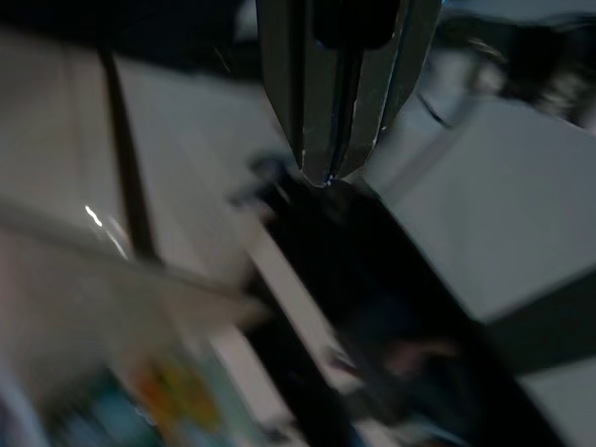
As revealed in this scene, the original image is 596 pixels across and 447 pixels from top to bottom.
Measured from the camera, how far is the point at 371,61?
7.1cm

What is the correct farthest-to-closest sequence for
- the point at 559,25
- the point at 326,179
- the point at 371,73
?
the point at 559,25 → the point at 326,179 → the point at 371,73

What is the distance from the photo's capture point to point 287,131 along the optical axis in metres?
0.09

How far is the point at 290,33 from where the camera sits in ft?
0.23

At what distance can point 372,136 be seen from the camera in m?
0.09

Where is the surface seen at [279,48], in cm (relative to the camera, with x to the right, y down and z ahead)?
(-0.3, -3.1, 7.2)

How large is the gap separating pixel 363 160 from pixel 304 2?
39 mm

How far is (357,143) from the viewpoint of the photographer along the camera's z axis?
0.292 ft

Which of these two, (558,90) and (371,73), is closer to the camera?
(371,73)

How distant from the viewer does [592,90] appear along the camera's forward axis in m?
0.29

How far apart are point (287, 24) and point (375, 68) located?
17 millimetres

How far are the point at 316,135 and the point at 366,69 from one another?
1.9 centimetres

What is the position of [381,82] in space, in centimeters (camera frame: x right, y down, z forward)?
(1.5, -2.6, 7.5)

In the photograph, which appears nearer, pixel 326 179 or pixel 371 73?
pixel 371 73

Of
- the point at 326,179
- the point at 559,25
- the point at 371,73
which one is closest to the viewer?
the point at 371,73

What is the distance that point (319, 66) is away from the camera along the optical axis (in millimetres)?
72

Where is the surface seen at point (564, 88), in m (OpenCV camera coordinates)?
(0.198, -0.101, 0.300)

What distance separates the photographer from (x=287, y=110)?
8.4cm

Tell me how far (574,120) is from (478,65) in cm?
8.6

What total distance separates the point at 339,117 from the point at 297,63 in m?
0.01

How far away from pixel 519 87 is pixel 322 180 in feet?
0.96

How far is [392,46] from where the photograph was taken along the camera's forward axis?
0.07 metres
